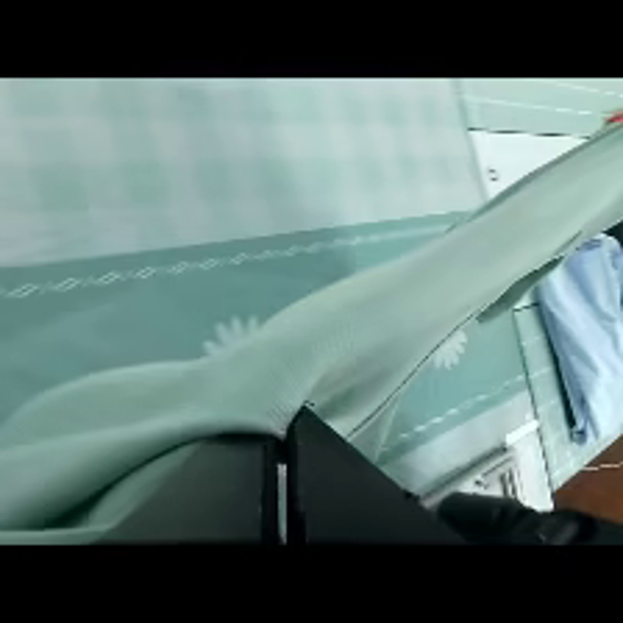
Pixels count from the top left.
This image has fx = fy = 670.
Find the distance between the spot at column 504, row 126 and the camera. ~39.9 in
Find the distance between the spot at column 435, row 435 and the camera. ~30.5 in
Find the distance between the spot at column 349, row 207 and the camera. ~29.0 in
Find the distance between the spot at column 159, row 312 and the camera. ~21.7 in
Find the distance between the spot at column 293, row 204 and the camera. ~26.7 in
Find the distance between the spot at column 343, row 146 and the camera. ~29.4 in
